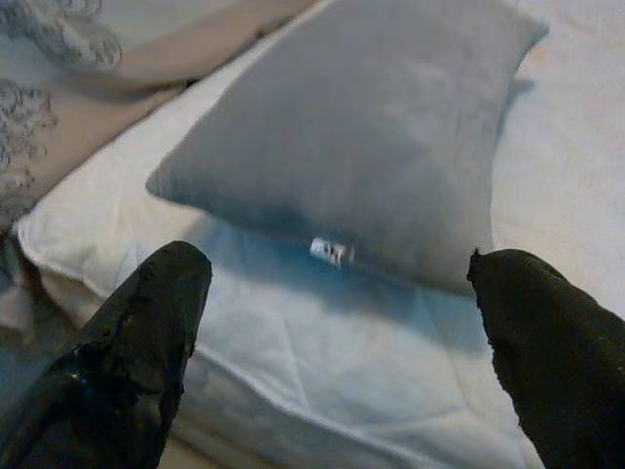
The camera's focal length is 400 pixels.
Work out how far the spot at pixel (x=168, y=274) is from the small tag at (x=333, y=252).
18.3 centimeters

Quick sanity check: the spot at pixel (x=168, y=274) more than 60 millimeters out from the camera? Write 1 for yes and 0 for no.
1

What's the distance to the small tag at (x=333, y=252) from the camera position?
26.0 centimeters

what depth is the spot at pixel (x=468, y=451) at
26.8 centimeters

